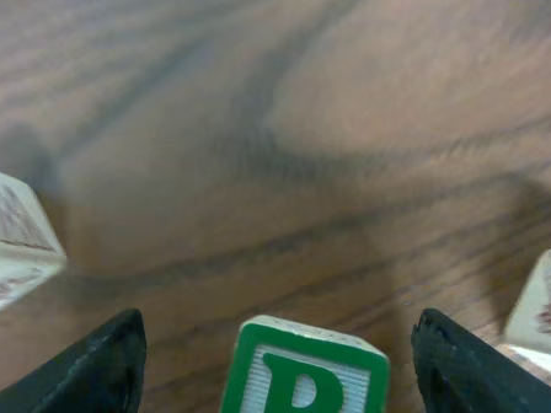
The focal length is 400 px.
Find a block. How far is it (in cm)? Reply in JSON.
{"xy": [306, 369], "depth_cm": 7.6}
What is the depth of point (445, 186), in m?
0.115
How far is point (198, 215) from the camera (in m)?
0.116
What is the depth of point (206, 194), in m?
0.118
